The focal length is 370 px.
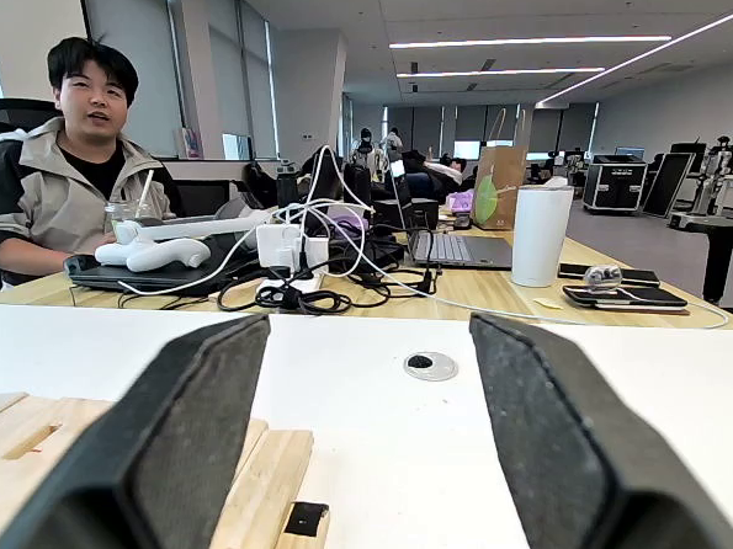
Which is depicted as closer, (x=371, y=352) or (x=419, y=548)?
(x=419, y=548)

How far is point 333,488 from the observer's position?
0.790 feet

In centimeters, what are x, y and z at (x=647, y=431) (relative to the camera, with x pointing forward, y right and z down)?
(5.2, 4.0, 2.3)

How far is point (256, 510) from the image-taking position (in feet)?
0.664

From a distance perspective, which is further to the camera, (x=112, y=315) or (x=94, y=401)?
(x=112, y=315)

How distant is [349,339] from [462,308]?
20.5cm

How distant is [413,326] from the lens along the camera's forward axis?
19.29 inches

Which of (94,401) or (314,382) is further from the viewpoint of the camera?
(314,382)

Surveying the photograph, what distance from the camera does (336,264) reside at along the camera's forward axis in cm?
70.1

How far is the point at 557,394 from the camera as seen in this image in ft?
0.193

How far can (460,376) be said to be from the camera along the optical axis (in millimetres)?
372

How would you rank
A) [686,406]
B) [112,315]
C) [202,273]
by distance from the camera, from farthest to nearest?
[202,273] → [112,315] → [686,406]

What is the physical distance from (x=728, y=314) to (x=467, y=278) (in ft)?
1.245

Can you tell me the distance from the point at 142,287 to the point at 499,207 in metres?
1.041

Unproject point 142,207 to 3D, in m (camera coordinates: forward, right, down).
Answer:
(0.909, -0.534, -0.158)

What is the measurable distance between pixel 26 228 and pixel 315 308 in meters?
0.815

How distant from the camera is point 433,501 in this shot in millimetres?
230

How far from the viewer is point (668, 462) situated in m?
0.048

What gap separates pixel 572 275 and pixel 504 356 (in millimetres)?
728

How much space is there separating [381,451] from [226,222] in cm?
61.0

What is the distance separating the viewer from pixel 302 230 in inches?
25.19

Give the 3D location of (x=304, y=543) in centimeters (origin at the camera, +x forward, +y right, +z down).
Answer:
(19.1, -3.3, 14.4)

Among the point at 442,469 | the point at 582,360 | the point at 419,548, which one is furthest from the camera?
the point at 442,469
